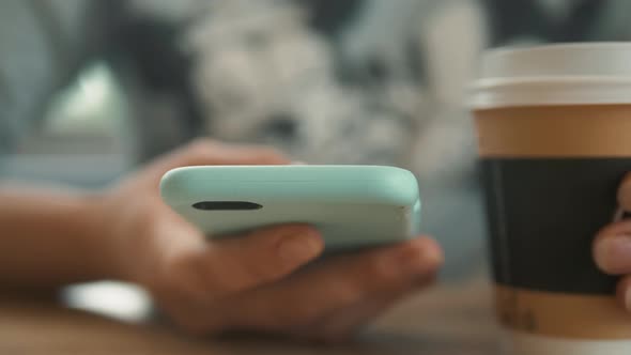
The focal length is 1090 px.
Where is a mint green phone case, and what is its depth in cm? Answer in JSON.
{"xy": [299, 201], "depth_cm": 31.7}
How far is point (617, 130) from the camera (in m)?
0.355
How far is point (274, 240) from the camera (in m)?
0.347
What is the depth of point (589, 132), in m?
0.356
